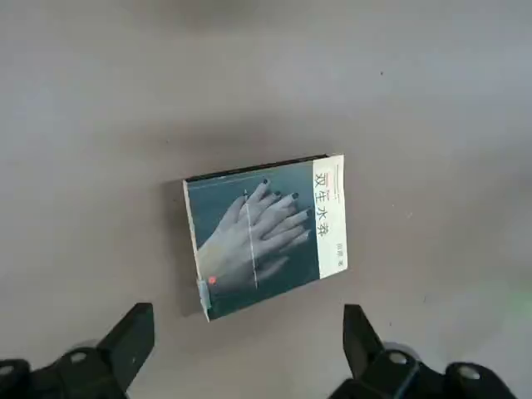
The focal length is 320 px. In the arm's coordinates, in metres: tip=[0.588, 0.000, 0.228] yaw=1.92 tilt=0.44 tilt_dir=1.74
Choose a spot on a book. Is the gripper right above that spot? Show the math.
Book: pixel (267, 224)
Spot straight below the gripper: (177, 211)
Offset right in the picture ≈ 0.100 m
Offset up in the picture ≈ -0.020 m
Picture right, in the arm's axes = (cos(yaw), sin(yaw)) = (cos(1.92), sin(1.92)) = (-0.342, 0.940)
Picture up, in the arm's axes = (-sin(yaw), cos(yaw)) = (-0.940, -0.342)
Move = offset right · picture right + offset up · picture up = 0.100 · (-0.342, 0.940) + (-0.020) · (-0.940, -0.342) = (-0.015, 0.101) m
Target = tip + move = (0.588, 0.000) + (-0.015, 0.101) = (0.573, 0.101) m
Distance to move = √((-0.015)² + 0.101²) = 0.102 m
Lined up (within 0.02 m)? 0.102 ≥ 0.02, so no
